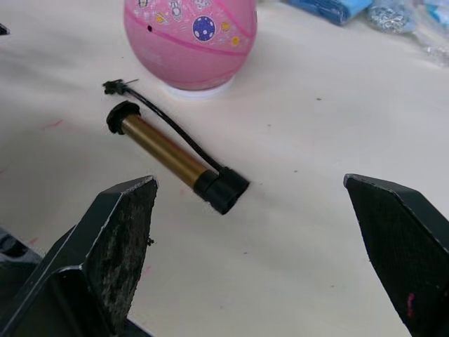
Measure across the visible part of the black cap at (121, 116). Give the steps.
True size: about 4.3 cm
Endpoints: (110, 130), (133, 104)
Size in pixels = sqrt((133 - 110)^2 + (130 - 104)^2) = 35 px
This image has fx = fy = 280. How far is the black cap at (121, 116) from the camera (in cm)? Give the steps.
Distance = focal length * true size / size in pixels = 280 * 4.3 / 35 = 34.4 cm
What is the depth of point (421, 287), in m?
0.06
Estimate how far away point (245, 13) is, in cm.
32.4
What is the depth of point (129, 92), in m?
0.38
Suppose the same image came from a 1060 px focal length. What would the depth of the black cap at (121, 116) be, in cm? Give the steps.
Distance = focal length * true size / size in pixels = 1060 * 4.3 / 35 = 130.2 cm
